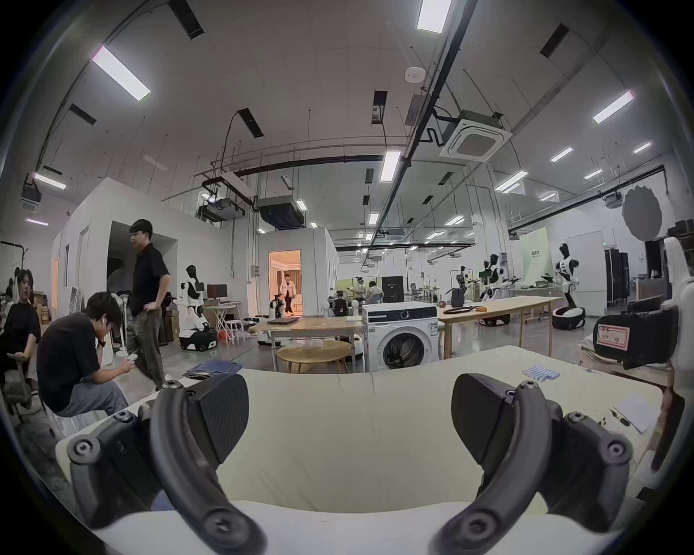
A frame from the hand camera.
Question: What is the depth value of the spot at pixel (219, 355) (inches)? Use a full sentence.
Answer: The camera is separated from the spot at pixel (219, 355) by 114.0 in.

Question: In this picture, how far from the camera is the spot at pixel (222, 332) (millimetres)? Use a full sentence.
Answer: In camera coordinates, the spot at pixel (222, 332) has a depth of 3914 mm.

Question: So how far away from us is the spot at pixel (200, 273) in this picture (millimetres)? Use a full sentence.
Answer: From the viewpoint of this photo, the spot at pixel (200, 273) is 4603 mm away.

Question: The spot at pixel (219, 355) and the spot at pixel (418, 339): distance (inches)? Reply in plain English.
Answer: Straight-line distance, the spot at pixel (219, 355) to the spot at pixel (418, 339): 123.3 in.

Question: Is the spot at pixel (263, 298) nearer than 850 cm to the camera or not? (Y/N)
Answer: Y

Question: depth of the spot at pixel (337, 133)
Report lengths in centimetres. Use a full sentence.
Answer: The z-distance from the camera to the spot at pixel (337, 133) is 486.2 cm.

